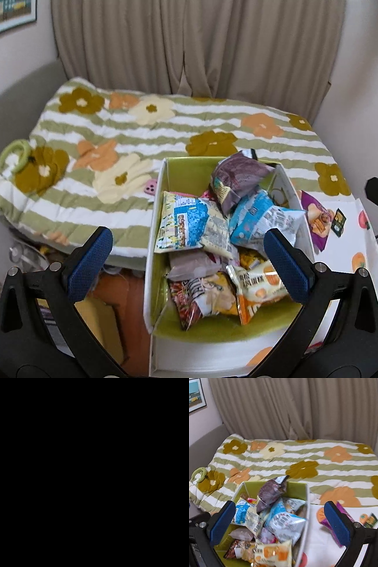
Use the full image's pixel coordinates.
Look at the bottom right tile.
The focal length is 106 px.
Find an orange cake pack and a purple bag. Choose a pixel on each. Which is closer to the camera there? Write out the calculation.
Orange cake pack: pixel (273, 554), depth ≈ 19.8 cm
Purple bag: pixel (271, 490), depth ≈ 30.8 cm
Compare the depths: 19.8 < 30.8
Closer to the camera: orange cake pack
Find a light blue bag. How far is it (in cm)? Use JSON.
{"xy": [283, 520], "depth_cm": 24.8}
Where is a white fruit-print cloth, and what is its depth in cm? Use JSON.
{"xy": [321, 544], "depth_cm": 28.1}
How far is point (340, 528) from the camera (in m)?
0.07
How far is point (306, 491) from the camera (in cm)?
34.1
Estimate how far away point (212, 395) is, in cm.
108.3
